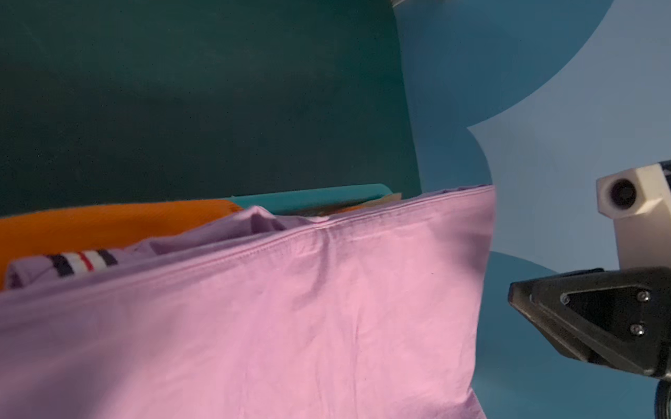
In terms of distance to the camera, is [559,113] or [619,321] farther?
[559,113]

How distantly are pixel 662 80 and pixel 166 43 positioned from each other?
2.066 feet

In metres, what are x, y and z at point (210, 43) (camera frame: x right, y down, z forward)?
(-0.117, -0.142, 0.330)

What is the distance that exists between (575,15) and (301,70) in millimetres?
430

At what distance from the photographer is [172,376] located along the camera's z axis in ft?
0.418

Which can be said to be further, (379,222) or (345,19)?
(345,19)

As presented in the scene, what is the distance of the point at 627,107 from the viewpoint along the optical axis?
0.569 m

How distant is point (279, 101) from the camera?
0.394 metres

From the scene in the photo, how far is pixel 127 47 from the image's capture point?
0.266m

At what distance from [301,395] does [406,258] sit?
0.112 meters

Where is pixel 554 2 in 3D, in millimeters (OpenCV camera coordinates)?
(319, -284, 599)

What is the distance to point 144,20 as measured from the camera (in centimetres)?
28.2

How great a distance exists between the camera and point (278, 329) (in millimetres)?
169

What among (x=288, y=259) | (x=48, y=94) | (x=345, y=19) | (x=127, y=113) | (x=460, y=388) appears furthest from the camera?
(x=345, y=19)

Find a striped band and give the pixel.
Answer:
(84, 264)

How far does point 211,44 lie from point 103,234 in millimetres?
250

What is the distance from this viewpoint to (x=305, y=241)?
182 millimetres

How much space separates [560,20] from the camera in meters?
0.598
